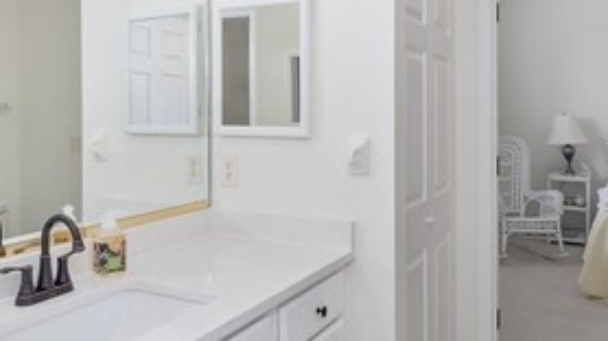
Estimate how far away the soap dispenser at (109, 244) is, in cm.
163.6
